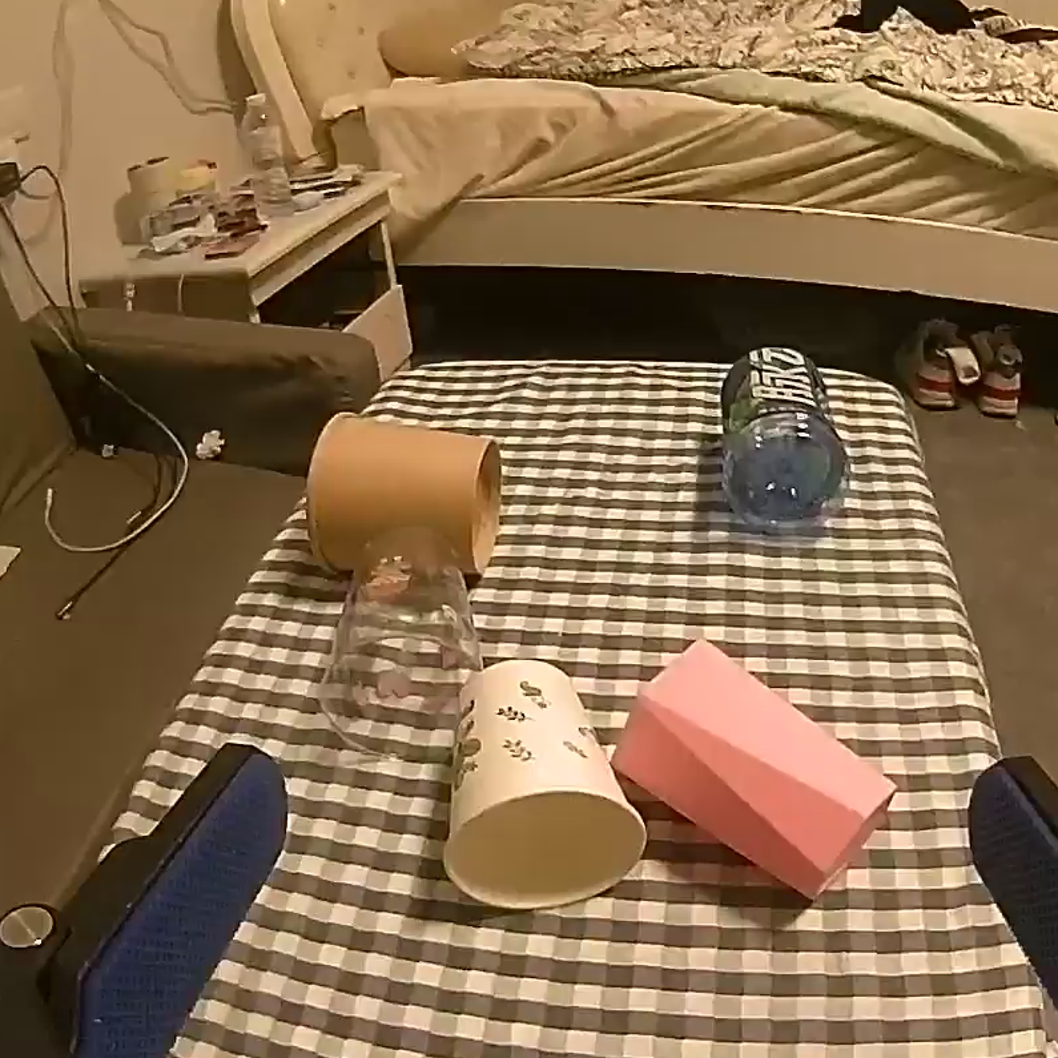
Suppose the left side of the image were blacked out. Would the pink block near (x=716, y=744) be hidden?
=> no
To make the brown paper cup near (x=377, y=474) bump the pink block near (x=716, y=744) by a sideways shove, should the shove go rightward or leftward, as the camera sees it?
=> rightward
